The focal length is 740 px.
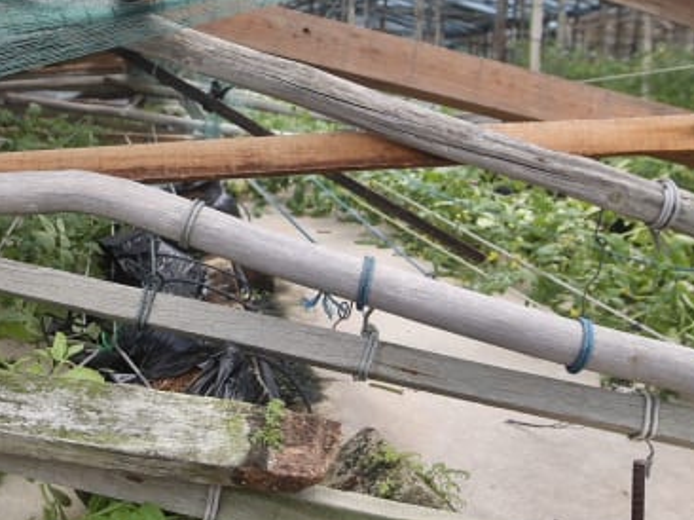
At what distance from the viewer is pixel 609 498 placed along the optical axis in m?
2.96

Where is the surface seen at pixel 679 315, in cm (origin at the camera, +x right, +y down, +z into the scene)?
(154, 24, 375)

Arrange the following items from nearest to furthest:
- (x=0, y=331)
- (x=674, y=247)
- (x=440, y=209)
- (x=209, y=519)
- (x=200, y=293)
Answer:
(x=209, y=519)
(x=0, y=331)
(x=200, y=293)
(x=674, y=247)
(x=440, y=209)

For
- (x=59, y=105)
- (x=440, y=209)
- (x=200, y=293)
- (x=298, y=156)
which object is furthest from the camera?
(x=440, y=209)

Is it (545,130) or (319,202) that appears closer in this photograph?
(545,130)

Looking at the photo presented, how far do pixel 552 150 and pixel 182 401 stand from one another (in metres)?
1.27

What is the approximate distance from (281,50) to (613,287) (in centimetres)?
262

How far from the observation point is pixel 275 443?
1787 mm

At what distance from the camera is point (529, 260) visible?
509cm

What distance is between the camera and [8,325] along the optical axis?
2.68m

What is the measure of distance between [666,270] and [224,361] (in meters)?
2.42

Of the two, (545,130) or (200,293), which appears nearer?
(545,130)

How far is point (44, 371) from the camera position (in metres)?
2.17

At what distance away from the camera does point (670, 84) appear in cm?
888

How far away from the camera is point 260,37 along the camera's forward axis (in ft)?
8.12

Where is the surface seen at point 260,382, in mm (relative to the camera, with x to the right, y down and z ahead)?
(-315, 420, 2632)

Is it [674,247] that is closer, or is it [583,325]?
[583,325]

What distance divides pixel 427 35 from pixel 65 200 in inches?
713

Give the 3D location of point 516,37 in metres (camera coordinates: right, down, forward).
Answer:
(4.45, -6.03, 20.11)

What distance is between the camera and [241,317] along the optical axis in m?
2.31

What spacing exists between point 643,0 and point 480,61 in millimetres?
1079

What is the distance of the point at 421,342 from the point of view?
4.31m

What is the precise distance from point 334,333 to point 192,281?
111 cm
